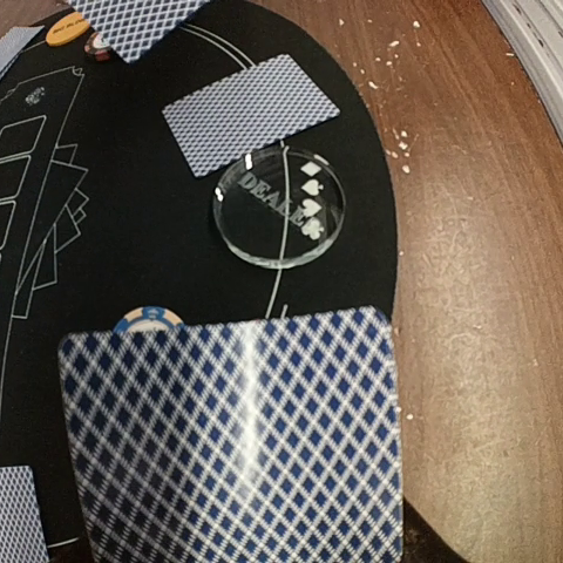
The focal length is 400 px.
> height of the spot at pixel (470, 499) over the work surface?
0.000 metres
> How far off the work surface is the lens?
0.164 metres
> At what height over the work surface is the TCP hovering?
0.061 metres
